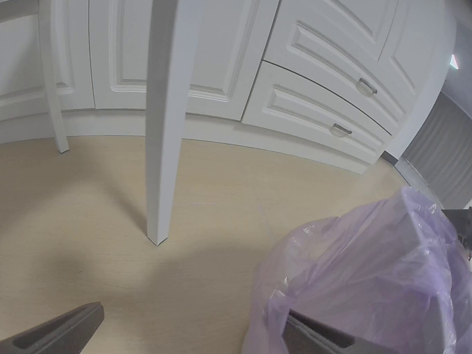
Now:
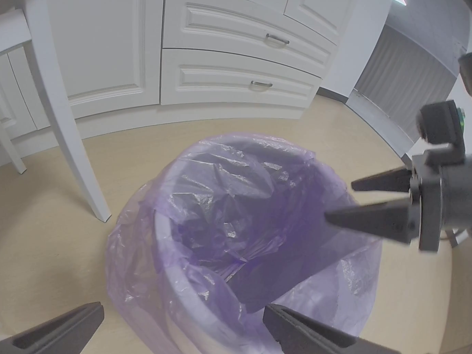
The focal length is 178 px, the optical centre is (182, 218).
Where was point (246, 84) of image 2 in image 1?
[329, 125]
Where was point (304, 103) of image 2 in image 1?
[371, 159]
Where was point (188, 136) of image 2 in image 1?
[262, 165]
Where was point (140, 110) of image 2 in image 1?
[217, 122]
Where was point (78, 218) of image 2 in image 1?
[121, 229]
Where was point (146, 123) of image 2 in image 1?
[217, 139]
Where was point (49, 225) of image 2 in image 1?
[79, 226]
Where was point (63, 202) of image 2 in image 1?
[105, 201]
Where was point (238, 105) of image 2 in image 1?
[313, 146]
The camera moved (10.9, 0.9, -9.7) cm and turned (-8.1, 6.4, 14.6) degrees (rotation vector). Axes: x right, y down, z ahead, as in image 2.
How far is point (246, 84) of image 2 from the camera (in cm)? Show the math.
Same point in image 1: (329, 125)
Lens distortion: too large to triangulate
Depth ≈ 54.2 cm
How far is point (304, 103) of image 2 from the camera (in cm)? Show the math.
Same point in image 1: (371, 159)
Lens distortion: too large to triangulate
Depth ≈ 70.2 cm
